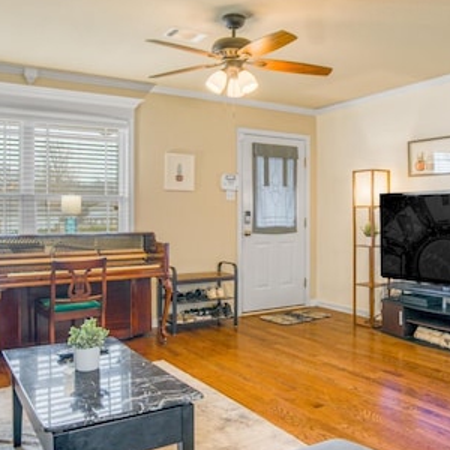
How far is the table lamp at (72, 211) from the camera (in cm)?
459.8
